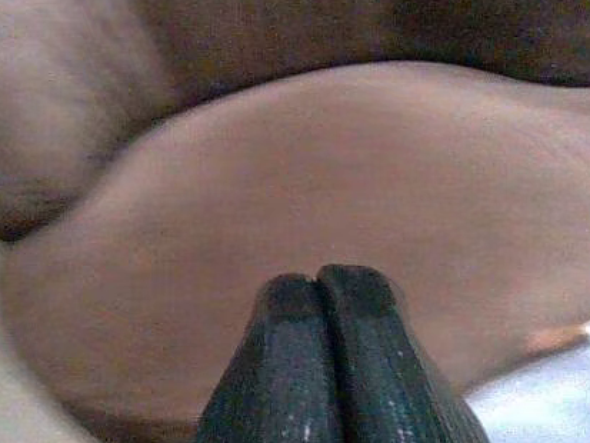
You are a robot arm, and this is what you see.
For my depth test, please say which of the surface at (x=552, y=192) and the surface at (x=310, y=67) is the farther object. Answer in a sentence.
Comparing how far the surface at (x=552, y=192) and the surface at (x=310, y=67) are from the camera, the farther is the surface at (x=310, y=67).

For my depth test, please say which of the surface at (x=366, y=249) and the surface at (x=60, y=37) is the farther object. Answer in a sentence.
Comparing how far the surface at (x=366, y=249) and the surface at (x=60, y=37) are from the camera, the farther is the surface at (x=60, y=37).

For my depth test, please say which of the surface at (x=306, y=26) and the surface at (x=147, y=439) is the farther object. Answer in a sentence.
Comparing how far the surface at (x=306, y=26) and the surface at (x=147, y=439) are from the camera, the farther is the surface at (x=306, y=26).

